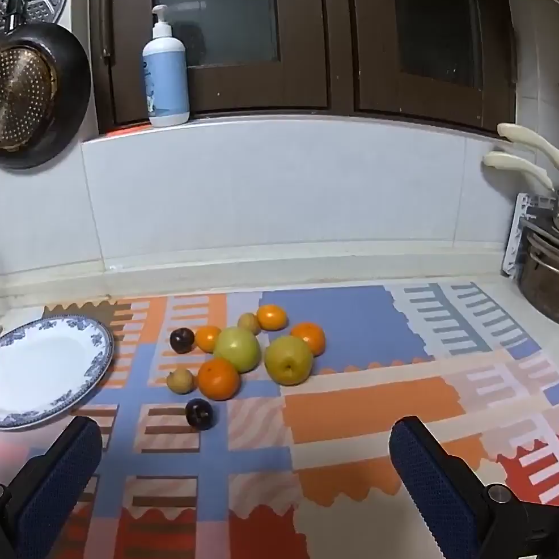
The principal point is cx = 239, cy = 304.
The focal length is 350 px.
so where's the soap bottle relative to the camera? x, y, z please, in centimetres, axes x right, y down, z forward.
(-11.0, -34.9, 36.2)
